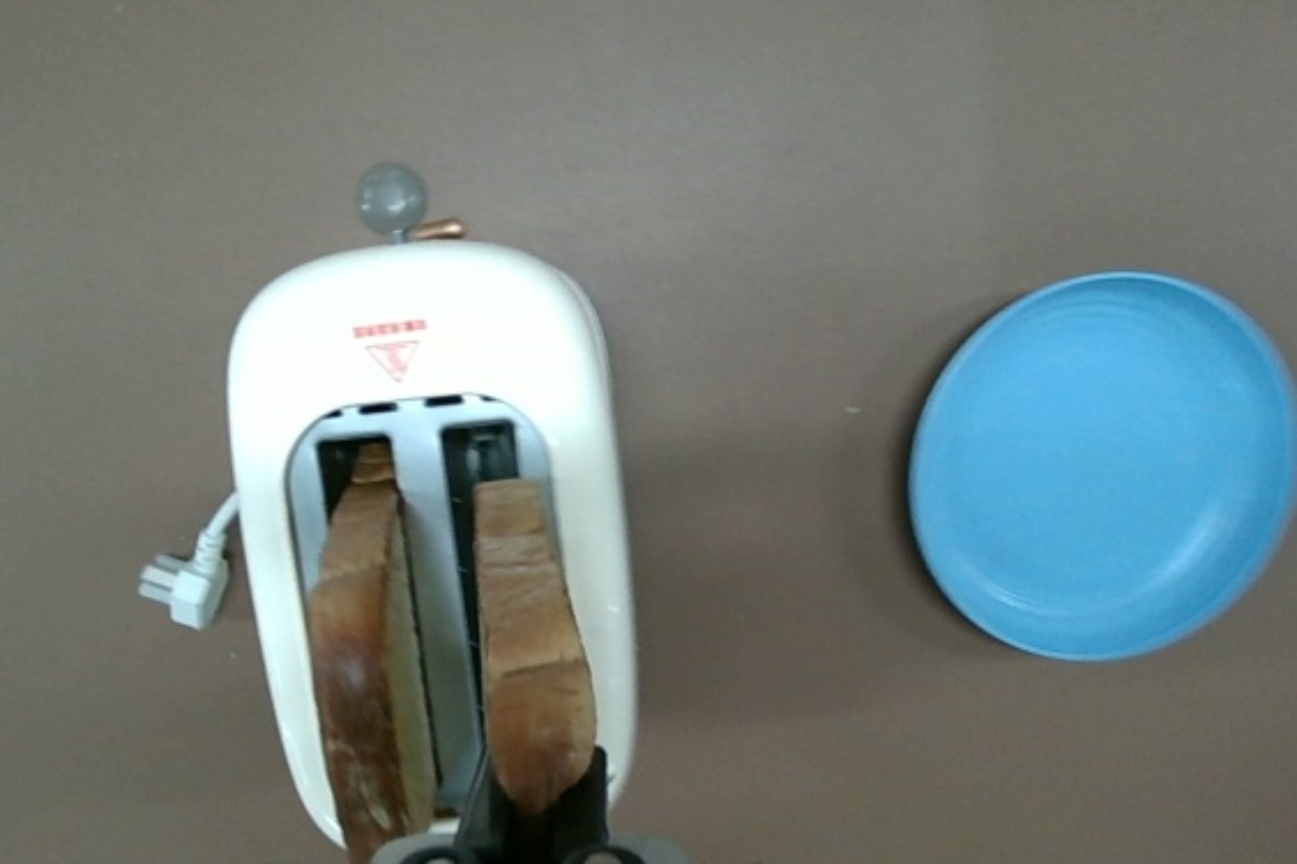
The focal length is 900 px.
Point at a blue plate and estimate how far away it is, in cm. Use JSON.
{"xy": [1109, 443], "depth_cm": 45.9}
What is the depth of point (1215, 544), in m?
0.46
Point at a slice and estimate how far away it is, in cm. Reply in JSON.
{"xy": [535, 669], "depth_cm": 14.6}
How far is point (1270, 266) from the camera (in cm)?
45.1
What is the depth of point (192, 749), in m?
0.47
